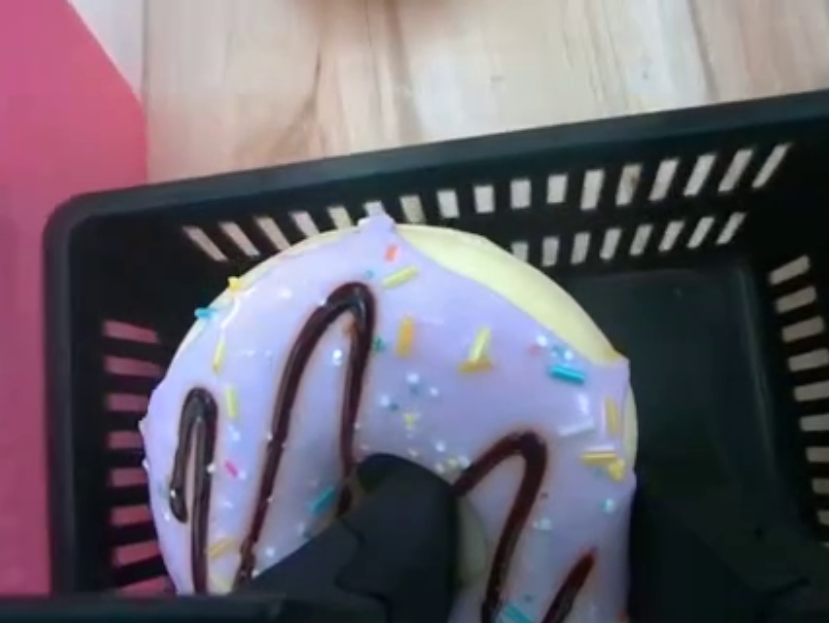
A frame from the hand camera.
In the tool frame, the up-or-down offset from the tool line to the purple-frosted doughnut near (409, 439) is 14 millimeters up.
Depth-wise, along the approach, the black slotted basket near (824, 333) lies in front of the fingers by 32 millimeters.
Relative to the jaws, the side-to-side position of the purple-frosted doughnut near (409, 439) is 20 millimeters to the left.
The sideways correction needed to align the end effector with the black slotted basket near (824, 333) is 64 millimeters to the right.
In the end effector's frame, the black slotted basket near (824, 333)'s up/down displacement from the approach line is 14 millimeters up.
